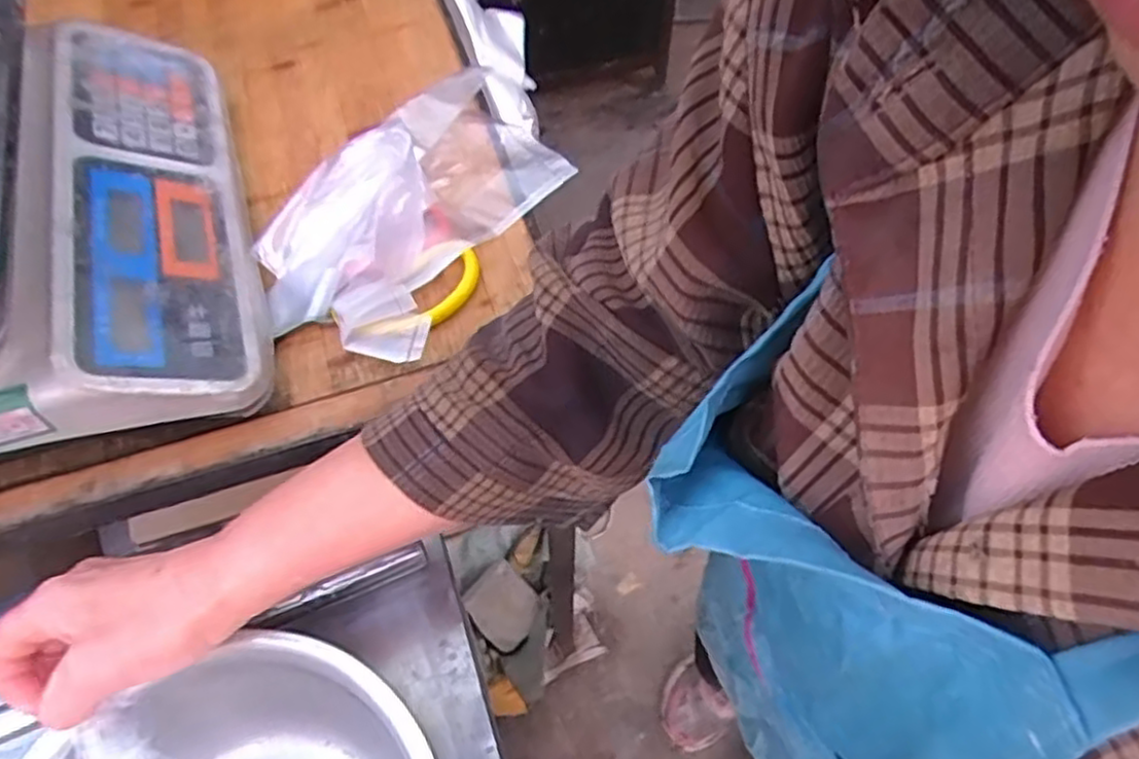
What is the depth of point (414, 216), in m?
0.443
